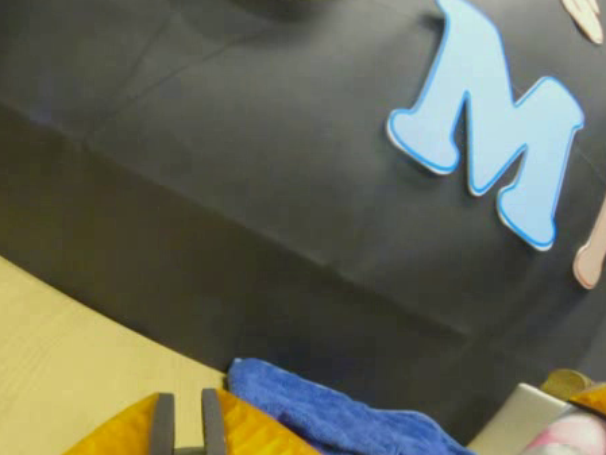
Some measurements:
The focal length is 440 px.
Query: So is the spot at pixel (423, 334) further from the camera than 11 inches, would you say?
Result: Yep
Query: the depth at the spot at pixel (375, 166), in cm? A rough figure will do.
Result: About 53 centimetres
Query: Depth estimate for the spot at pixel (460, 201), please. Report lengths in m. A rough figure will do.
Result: About 0.57 metres
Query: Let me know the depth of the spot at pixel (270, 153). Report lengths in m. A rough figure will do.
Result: About 0.48 metres
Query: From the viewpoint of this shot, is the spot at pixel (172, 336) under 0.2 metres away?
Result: Nope
